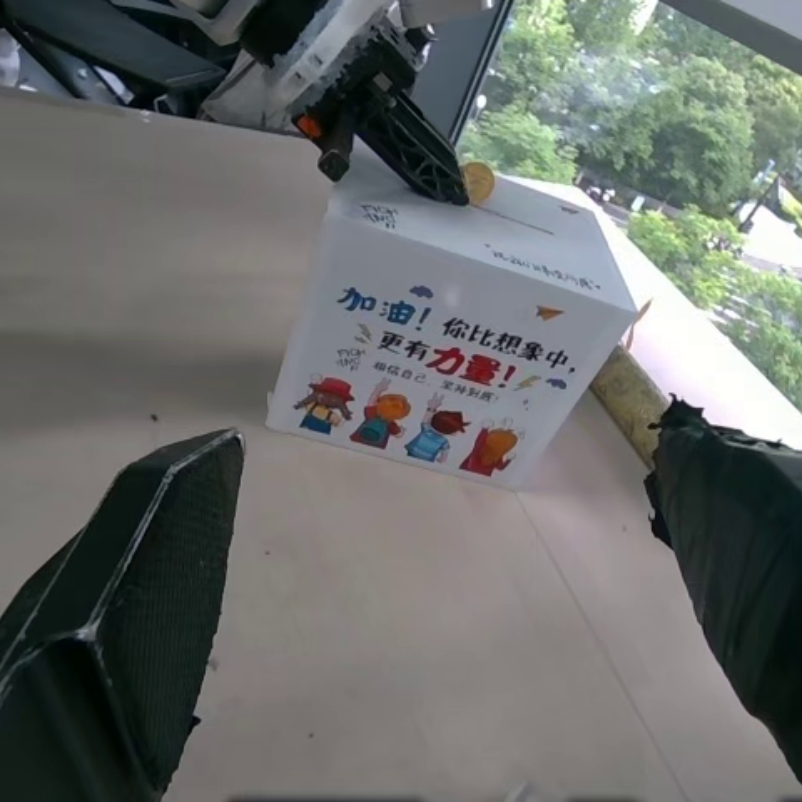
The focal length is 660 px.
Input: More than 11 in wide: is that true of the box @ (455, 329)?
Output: no
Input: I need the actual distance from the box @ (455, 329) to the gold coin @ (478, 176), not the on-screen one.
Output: ~3.8 in
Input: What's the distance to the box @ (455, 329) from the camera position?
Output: ~13.6 in
